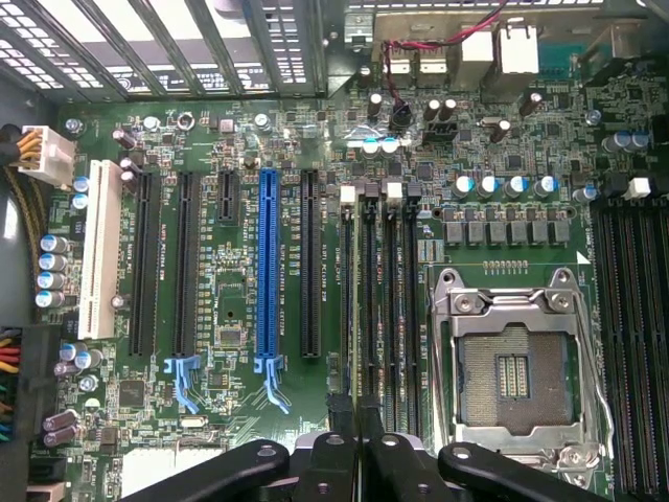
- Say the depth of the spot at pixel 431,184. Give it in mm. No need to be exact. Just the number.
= 208
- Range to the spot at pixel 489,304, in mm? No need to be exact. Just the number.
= 196
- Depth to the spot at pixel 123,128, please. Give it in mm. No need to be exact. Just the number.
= 216
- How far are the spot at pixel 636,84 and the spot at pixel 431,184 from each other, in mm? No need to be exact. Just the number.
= 122
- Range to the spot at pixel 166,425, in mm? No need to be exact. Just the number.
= 195
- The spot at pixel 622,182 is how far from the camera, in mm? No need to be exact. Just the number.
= 190
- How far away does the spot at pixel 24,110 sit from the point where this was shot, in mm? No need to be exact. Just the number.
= 205
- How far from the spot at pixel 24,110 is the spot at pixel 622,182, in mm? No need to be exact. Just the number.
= 293
